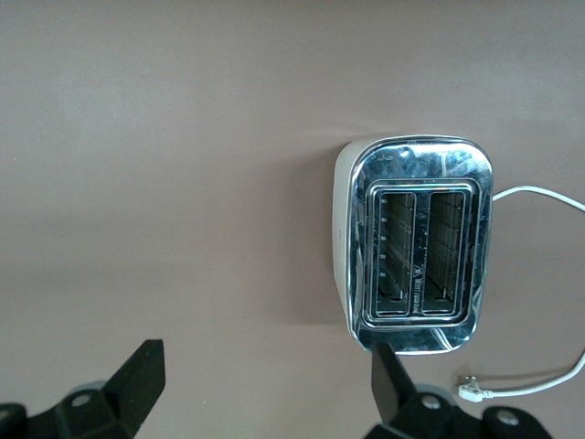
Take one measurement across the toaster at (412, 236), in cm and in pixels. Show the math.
Real span ≈ 24.0 cm
Endpoints: (412, 135), (412, 353)
Span in pixels = 353 − 135 = 218 px
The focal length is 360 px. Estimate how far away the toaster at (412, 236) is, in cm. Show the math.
Depth = focal length × real span / span in pixels = 360 × 24.0 / 218 = 39.6 cm
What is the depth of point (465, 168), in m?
0.359
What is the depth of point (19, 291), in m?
0.581
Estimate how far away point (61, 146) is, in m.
0.531
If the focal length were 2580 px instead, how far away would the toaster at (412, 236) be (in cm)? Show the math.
Depth = focal length × real span / span in pixels = 2580 × 24.0 / 218 = 284.0 cm
